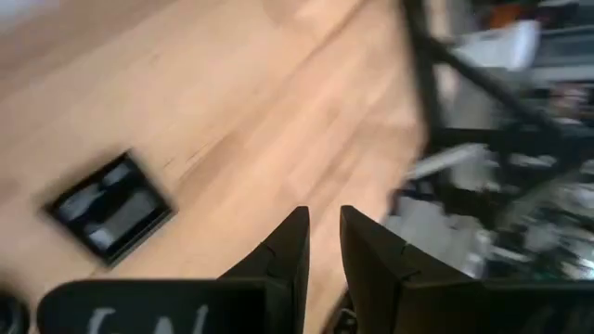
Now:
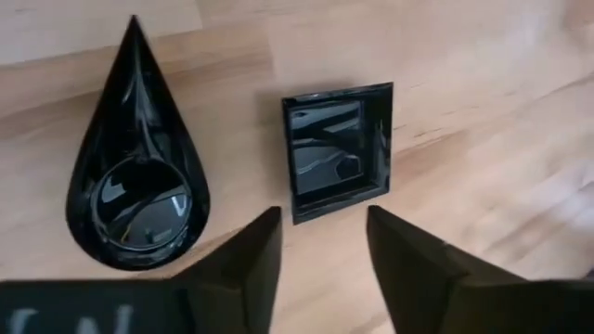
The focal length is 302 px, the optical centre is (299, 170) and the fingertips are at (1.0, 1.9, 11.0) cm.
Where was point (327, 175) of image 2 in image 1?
[122, 225]
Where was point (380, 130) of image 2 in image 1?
[146, 181]
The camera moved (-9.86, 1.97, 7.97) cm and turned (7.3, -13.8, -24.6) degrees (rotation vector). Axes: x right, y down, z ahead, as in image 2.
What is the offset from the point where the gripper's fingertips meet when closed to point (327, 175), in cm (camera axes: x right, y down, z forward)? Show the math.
In image 1: (122, 225)
Lens distortion: small
With the camera's turn undone = (122, 225) rotated by (-7.3, 13.8, 24.6) degrees = (192, 199)
Parallax in x = 192 - 327 = -135 px
Pixels from centre = 192 - 299 = -107 px
Depth = (focal length * move right - pixels from centre * move ahead) / parallax = (302 * (-9.86) - (-107) * 7.97) / (-135) = (-2977.72 - (-852.79)) / (-135) = -2124.93 / (-135) = 15.7 cm
Right of the camera = (x - centre x) * depth / focal length = (327 - 299) * 15.7 / 302 = 1.5 cm
Down from the camera = (y - centre y) * depth / focal length = (175 - 170) * 15.7 / 302 = 0.3 cm
Offset = (right, down, depth) - fingertips = (1.5, 0.3, 15.7) - (1.0, 1.9, 11.0) = (0.5, -1.6, 4.7) cm
Is that point where the fingertips would close? no
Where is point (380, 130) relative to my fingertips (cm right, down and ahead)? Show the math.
In image 1: (146, 181)
Lens distortion: small
With the camera's turn undone = (146, 181) rotated by (-7.3, 13.8, 24.6) degrees = (228, 171)
Parallax in x = 228 - 380 = -152 px
Pixels from centre = 228 - 299 = -71 px
Depth = (focal length * move right - pixels from centre * move ahead) / parallax = (302 * (-9.86) - (-71) * 7.97) / (-152) = (-2977.72 - (-565.87)) / (-152) = -2411.85 / (-152) = 15.9 cm
Right of the camera = (x - centre x) * depth / focal length = (380 - 299) * 15.9 / 302 = 4.3 cm
Down from the camera = (y - centre y) * depth / focal length = (130 - 170) * 15.9 / 302 = -2.1 cm
Offset = (right, down, depth) - fingertips = (4.3, -2.1, 15.9) - (1.0, 1.9, 11.0) = (3.3, -4.0, 4.9) cm
Is that point where the fingertips would close? no
